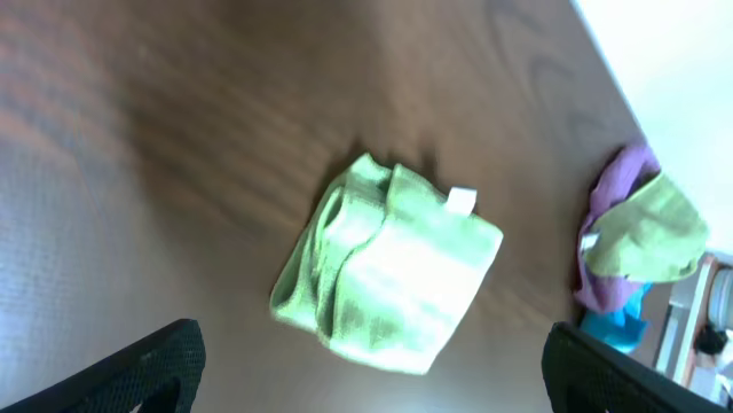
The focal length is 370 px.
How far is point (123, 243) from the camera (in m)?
0.18
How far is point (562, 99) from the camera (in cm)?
41.8
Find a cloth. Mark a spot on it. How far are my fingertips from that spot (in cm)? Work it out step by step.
Where the fingertips would meet: at (366, 338), depth ≈ 9.5 cm
Cloth: at (391, 262), depth ≈ 23.8 cm
Forward = object depth − fingertip depth = 23.8 − 9.5 = 14.3 cm
Right of the fingertips ≈ 1.4 cm
Down from the fingertips ≈ 0.2 cm
Straight-line distance = √(forward² + right² + down²) = √(14.3² + 1.4² + 0.2²) = 14.4 cm
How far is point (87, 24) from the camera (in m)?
0.16
